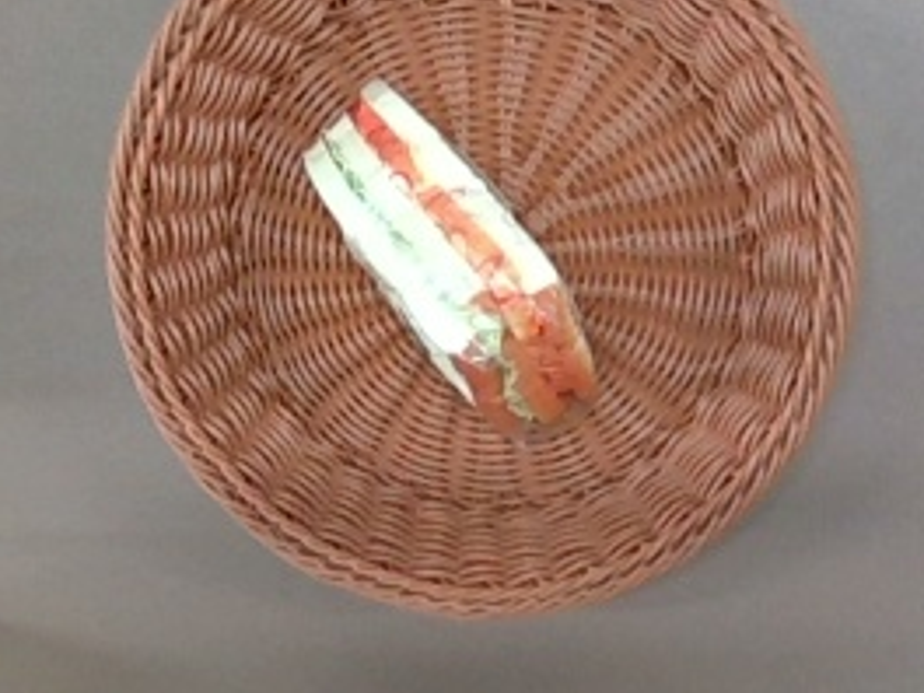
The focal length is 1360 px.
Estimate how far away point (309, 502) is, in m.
0.570
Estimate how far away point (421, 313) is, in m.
0.474
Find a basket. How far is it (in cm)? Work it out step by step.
Pixel: (593, 47)
Opposite edges: (110, 234), (855, 234)
Apparent span = 855 − 110 = 745 px
Real span ≈ 29.0 cm
Distance = focal length × real span ÷ apparent span = 1360 × 29.0 ÷ 745 = 52.9 cm
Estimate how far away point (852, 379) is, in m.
0.594
